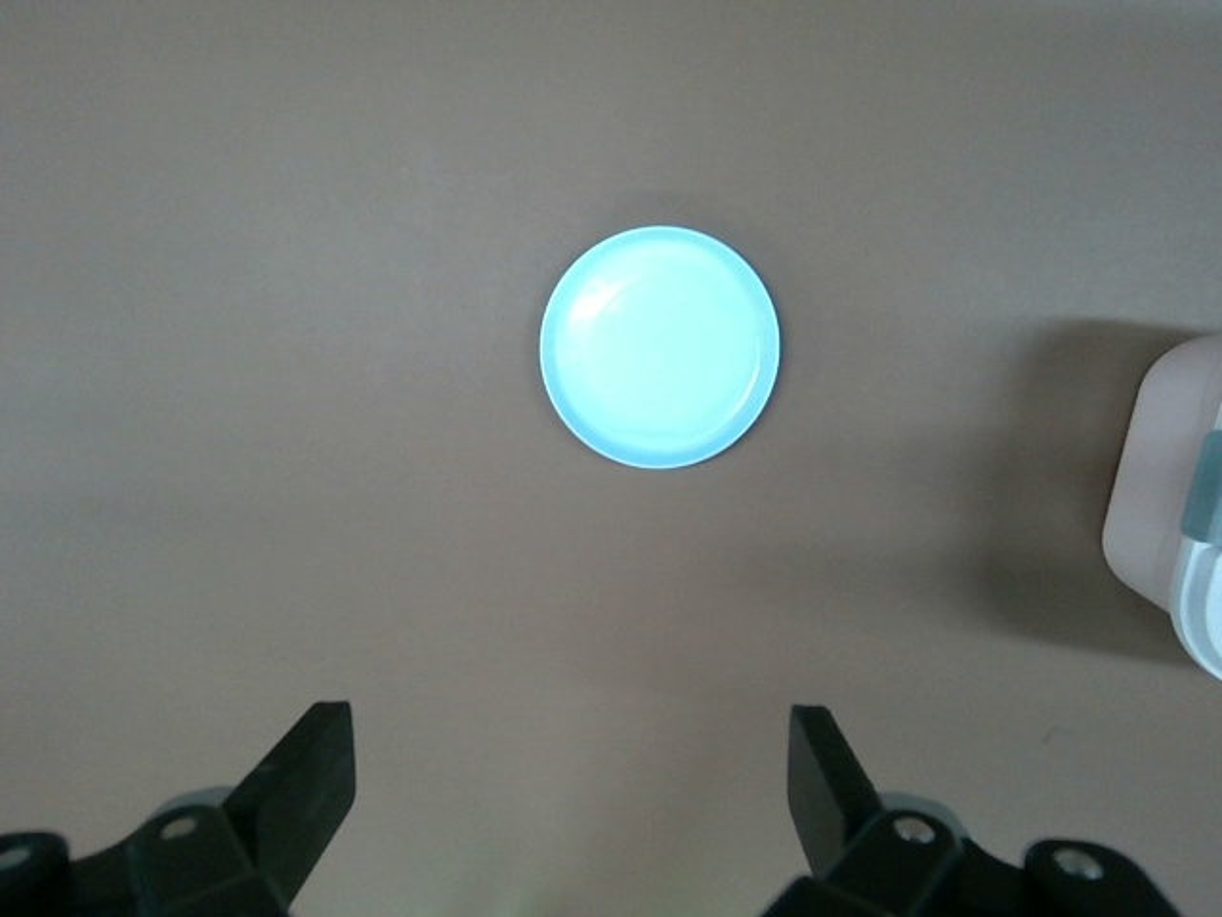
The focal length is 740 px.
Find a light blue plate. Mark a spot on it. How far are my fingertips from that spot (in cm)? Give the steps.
Where the fingertips would meet: at (570, 746), depth ~ 16.4 cm
Light blue plate: at (659, 339), depth ~ 58.2 cm
Forward = object depth - fingertip depth = 58.2 - 16.4 = 41.8 cm
Right of the fingertips ~ 4.4 cm
Down from the fingertips ~ -16.2 cm
Straight-line distance = sqrt(forward**2 + right**2 + down**2) = sqrt(41.8**2 + 4.4**2 + (-16.2)**2) = 45.0 cm
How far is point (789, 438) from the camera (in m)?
0.59
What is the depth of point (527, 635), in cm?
63.8
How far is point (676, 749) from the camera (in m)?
0.64
